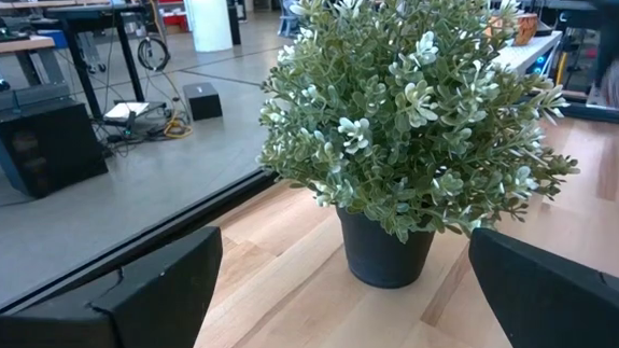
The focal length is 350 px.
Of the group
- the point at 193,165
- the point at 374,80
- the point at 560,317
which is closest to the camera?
the point at 560,317

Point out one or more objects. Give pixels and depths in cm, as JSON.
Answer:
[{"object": "potted plant", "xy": [410, 124], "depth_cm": 16.7}]

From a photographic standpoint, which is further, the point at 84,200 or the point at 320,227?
the point at 84,200

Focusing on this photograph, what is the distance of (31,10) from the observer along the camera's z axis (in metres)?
3.08

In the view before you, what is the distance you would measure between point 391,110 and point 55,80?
340.7 centimetres

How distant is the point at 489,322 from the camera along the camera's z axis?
0.752 ft

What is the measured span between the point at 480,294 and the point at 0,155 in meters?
3.02

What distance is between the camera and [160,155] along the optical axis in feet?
9.15

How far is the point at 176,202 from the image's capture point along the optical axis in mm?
2210

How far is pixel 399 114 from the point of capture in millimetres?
174

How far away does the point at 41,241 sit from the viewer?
1.95 meters

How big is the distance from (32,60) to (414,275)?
11.708 feet

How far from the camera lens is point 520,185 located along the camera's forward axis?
6.82 inches

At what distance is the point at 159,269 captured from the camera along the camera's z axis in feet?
0.25

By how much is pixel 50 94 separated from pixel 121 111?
774 mm

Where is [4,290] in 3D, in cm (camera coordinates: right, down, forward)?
(-144.6, 55.2, 165.2)

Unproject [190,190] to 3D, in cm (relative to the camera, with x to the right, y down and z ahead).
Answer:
(-78.8, 10.8, 230.8)

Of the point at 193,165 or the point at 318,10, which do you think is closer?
the point at 318,10
